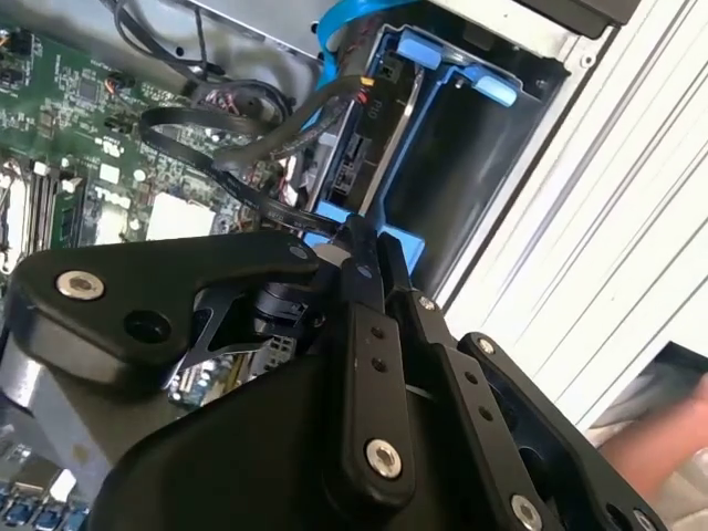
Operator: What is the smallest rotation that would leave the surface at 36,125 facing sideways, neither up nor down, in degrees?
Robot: Around 85 deg
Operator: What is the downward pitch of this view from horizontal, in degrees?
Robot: Around 62 deg
